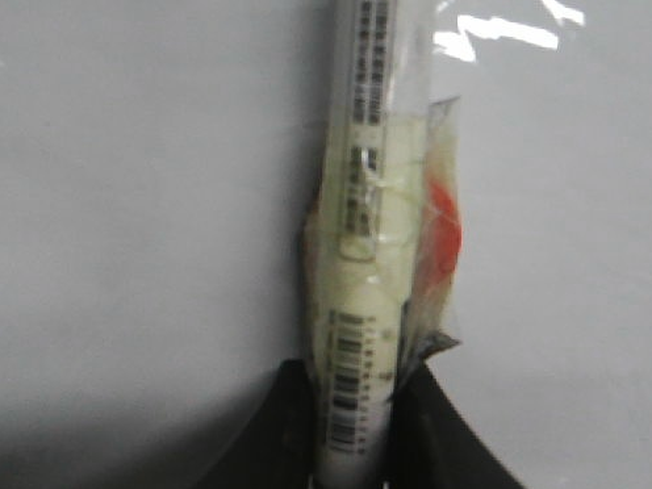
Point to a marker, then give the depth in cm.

368,200, 9.4 cm

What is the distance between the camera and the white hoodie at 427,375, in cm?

Not in the image.

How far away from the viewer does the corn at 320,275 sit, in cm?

No corn visible.

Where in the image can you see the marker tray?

No marker tray visible.

